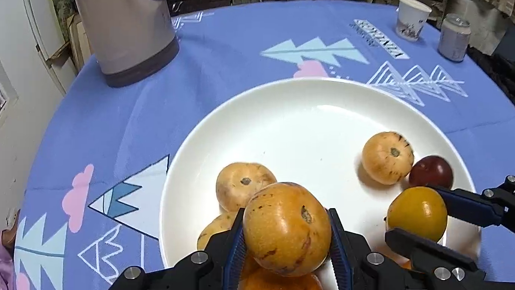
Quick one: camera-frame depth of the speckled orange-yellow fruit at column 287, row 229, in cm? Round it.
The camera is 9 cm from the speckled orange-yellow fruit at column 287, row 229.
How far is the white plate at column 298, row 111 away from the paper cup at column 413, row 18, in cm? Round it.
It's about 35 cm.
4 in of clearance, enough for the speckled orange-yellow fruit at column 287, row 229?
yes
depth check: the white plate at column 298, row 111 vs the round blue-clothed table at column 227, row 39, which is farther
the round blue-clothed table
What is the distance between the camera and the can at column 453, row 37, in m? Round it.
It's roughly 0.32 m from the lens.
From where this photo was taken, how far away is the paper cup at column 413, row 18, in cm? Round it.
I'd estimate 35 cm.
